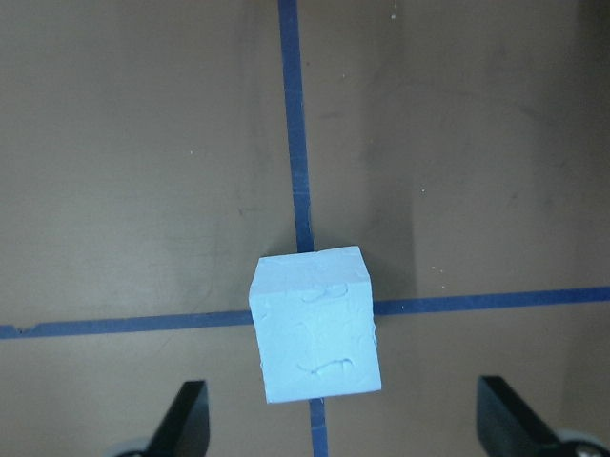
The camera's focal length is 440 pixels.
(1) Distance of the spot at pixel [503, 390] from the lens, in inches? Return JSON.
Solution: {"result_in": 5.2}
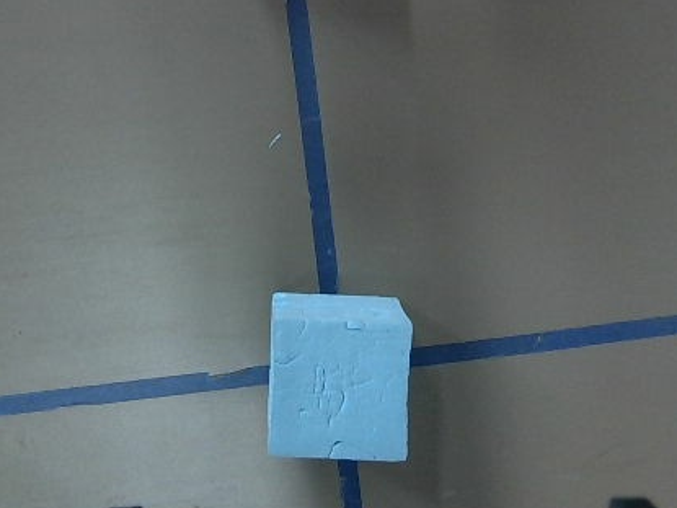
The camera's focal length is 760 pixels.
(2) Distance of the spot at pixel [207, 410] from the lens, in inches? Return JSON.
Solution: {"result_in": 15.3}
